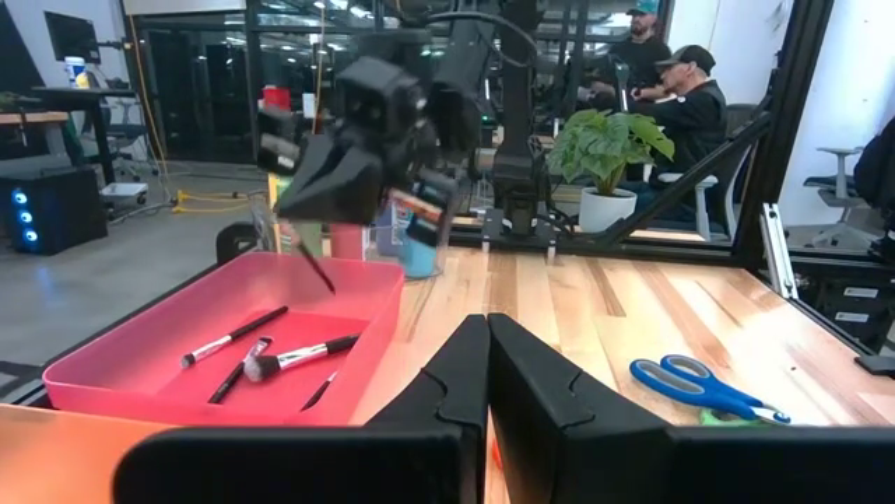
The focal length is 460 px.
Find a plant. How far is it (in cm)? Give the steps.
Position in the image: (607, 142)
Edges: (598, 190), (625, 113)
Apparent size = sqrt((625 - 598)^2 + (190 - 113)^2) = 82 px
Actual size: about 13.7 cm
Depth = focal length * actual size / apparent size = 460 * 13.7 / 82 = 76.9 cm
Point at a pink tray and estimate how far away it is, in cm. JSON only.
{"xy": [119, 378], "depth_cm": 35.5}
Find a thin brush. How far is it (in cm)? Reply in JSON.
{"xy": [262, 366], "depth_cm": 39.7}
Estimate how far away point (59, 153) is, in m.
3.419
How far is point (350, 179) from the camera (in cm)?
33.5
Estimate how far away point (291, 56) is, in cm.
441.2
